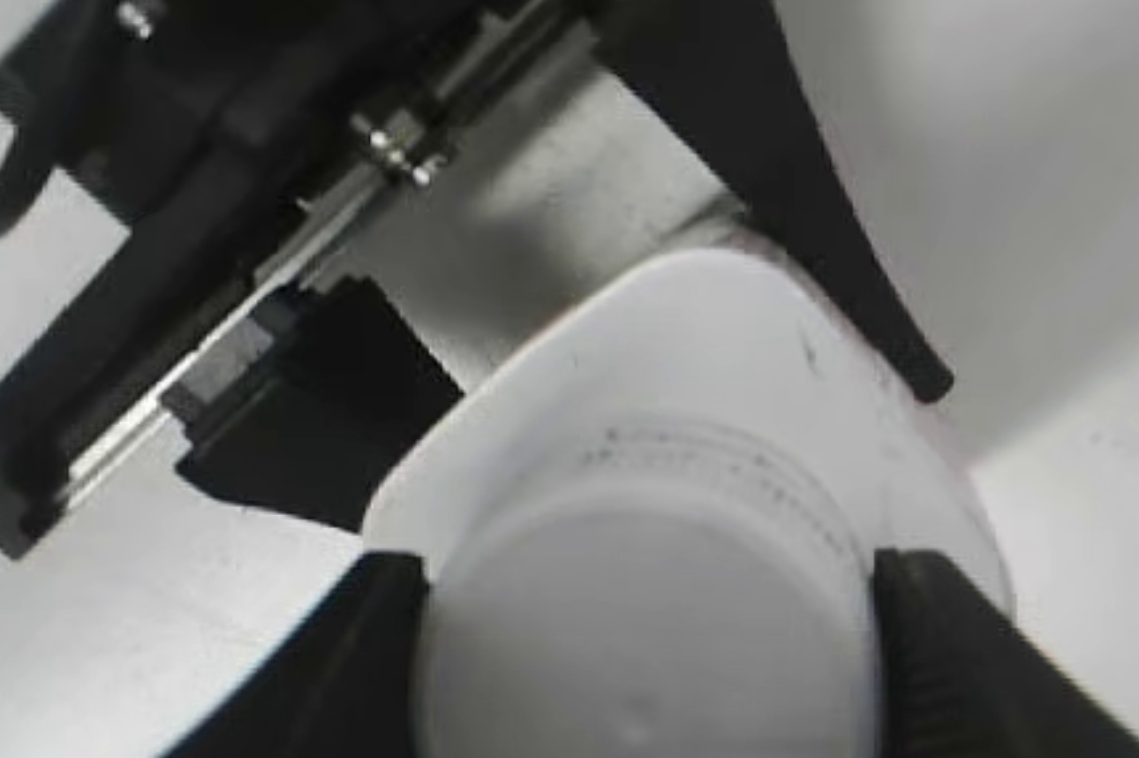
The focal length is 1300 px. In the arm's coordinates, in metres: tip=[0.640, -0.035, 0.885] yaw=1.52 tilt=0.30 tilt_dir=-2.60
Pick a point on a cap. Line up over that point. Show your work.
Cap: pixel (647, 703)
Spot straight below the gripper: (652, 647)
Gap right in the picture ≈ 0.003 m
Gap up in the picture ≈ 0.005 m (as if seen from straight overhead; perspective puts the point's pixel below the landing spot)
Picture right, in the arm's axes = (cos(yaw), sin(yaw)) = (cos(1.52), sin(1.52)) = (0.051, 0.999)
Picture up, in the arm's axes = (-sin(yaw), cos(yaw)) = (-0.999, 0.051)
Move = gap right * picture right + gap up * picture up = 0.003 * (0.051, 0.999) + 0.005 * (-0.999, 0.051) = (-0.005, 0.003) m
Target = tip + move = (0.640, -0.035) + (-0.005, 0.003) = (0.635, -0.032) m
Length of the move = sqrt((-0.005)^2 + 0.003^2) = 0.006 m
Lined up before moving (within 0.02 m)? 0.006 < 0.02, so yes
